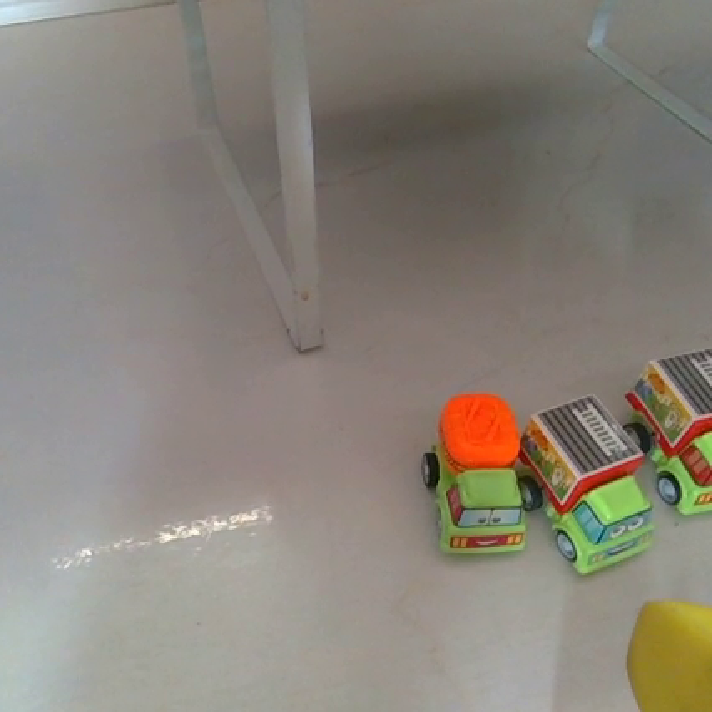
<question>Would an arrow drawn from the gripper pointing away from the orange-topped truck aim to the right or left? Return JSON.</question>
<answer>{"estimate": "left"}</answer>
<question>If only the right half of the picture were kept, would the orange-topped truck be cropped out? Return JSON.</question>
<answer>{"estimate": "no"}</answer>
